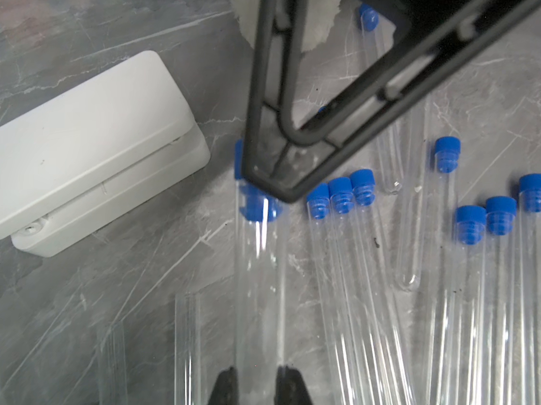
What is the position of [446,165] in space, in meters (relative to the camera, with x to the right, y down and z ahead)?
(0.118, -0.023, 0.219)

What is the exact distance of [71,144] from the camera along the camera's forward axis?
19.6 cm

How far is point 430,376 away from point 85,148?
23.4cm

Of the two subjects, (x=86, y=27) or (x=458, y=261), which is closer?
(x=458, y=261)

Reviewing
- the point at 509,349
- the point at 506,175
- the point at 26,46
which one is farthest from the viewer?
the point at 26,46

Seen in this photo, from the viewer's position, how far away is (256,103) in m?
0.08

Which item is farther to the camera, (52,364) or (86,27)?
(86,27)

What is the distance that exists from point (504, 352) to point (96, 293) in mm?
251

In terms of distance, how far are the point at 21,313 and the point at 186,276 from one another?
0.11 metres

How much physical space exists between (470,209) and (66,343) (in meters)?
0.27

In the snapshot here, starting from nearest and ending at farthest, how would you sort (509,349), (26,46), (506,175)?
(509,349)
(506,175)
(26,46)

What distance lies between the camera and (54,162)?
0.19 m

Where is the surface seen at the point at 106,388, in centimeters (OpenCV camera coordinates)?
(-9.9, 10.5, 19.5)

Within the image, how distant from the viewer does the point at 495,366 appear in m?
0.18

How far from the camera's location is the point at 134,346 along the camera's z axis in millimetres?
202

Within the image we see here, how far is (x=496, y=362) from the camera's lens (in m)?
0.18

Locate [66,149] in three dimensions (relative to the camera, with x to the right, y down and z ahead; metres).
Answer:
(-0.124, -0.030, 0.195)

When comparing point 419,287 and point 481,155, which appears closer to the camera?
point 419,287

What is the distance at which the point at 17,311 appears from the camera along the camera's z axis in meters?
0.22

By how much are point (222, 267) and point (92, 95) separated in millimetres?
134

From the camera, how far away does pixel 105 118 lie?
0.657 ft

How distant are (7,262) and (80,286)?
2.44 inches

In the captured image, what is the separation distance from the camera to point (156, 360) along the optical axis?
0.649 feet
